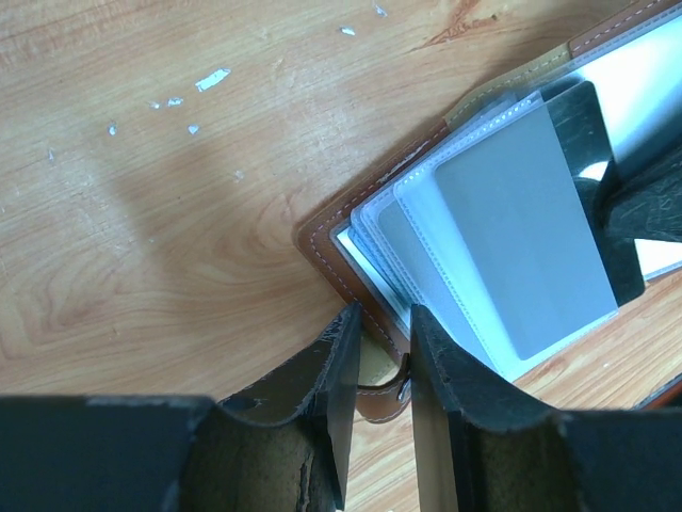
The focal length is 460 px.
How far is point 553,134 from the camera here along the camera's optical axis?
132 mm

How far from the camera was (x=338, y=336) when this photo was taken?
0.365 feet

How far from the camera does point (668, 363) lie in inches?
8.65

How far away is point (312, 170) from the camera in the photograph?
0.439 feet

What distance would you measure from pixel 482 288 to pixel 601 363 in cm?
10.0

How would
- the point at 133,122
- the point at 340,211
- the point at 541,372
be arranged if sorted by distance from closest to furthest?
the point at 133,122, the point at 340,211, the point at 541,372

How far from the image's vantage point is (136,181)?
0.121 meters

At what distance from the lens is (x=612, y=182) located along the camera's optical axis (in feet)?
0.462

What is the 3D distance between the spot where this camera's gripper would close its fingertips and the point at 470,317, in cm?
3.0

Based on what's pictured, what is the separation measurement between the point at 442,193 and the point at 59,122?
0.322 ft

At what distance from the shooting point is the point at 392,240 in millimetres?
138

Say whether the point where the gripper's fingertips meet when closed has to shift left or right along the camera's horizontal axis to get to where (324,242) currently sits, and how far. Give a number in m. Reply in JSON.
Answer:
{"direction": "left", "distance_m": 0.019}

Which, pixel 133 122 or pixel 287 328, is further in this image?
pixel 287 328

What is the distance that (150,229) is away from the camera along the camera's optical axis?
0.126 meters

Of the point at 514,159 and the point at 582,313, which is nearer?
the point at 514,159

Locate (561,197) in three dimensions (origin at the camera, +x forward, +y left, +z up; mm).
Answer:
(140, -70, 18)

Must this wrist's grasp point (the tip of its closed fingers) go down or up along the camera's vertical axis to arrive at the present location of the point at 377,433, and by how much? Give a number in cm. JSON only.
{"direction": "down", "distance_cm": 4.8}

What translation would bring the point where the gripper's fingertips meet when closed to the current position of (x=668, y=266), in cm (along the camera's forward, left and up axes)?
(2.1, -11.6, 1.5)

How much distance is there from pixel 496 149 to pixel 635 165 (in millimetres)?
50

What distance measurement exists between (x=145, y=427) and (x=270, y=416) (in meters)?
0.035

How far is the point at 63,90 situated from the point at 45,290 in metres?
0.049

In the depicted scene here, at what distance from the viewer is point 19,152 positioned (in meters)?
0.112

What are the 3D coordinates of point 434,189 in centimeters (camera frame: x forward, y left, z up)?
(13.4, -2.7, 2.0)

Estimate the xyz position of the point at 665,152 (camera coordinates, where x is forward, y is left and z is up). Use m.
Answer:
(0.139, -0.105, 0.034)

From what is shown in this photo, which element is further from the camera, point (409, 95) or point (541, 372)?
point (541, 372)

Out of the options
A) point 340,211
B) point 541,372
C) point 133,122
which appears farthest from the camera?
point 541,372

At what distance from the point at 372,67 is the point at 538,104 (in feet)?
0.161
